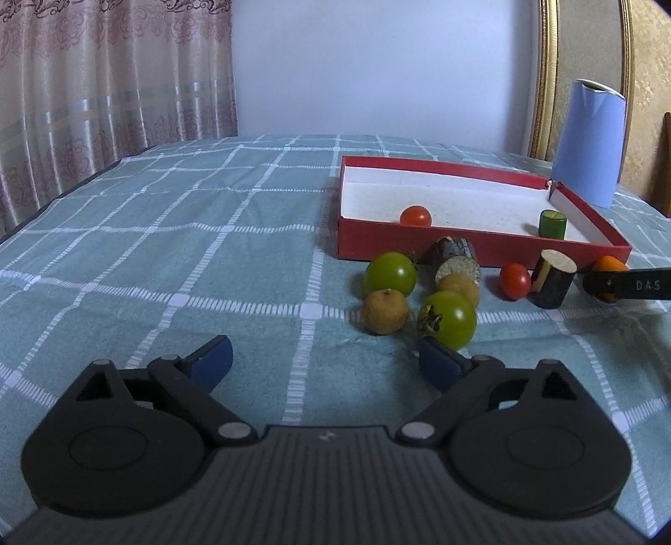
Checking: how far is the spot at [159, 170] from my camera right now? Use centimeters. Roughly 46.6 cm
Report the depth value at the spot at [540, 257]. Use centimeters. Roughly 19.4 cm
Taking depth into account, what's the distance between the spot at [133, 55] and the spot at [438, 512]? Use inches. Roughly 44.7 in
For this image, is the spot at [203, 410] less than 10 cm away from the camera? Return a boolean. True
